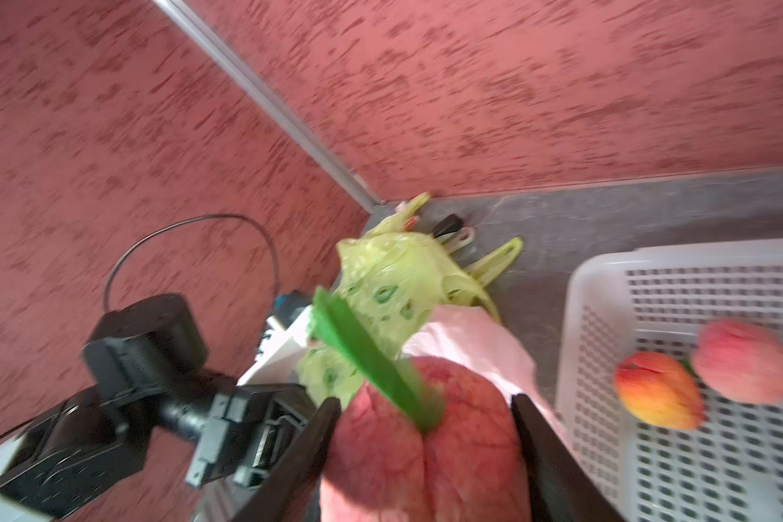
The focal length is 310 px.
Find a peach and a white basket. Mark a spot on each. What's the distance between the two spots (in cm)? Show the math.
Peach: pixel (655, 384), depth: about 28.3 cm
White basket: pixel (741, 469), depth: about 26.9 cm
Offset across the image: about 9.0 cm
Depth offset = 28.3 - 26.9 = 1.4 cm
Straight-line distance = sqrt(offset across the image^2 + depth offset^2) = sqrt(9.0^2 + 1.4^2) = 9.1 cm
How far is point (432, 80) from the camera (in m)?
0.512
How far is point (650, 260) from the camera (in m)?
0.311
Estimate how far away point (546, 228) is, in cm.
53.2
